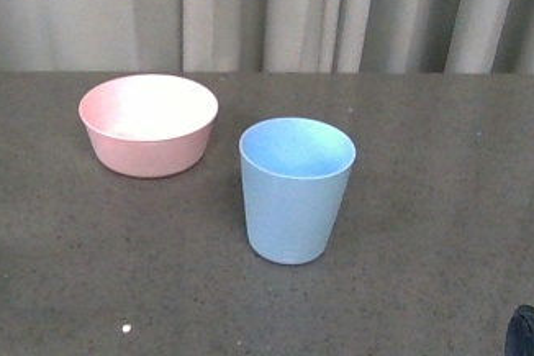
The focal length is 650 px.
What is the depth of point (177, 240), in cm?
48.8
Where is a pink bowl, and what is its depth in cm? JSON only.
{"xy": [149, 122], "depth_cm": 62.4}
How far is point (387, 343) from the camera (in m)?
0.403
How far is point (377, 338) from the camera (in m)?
0.405
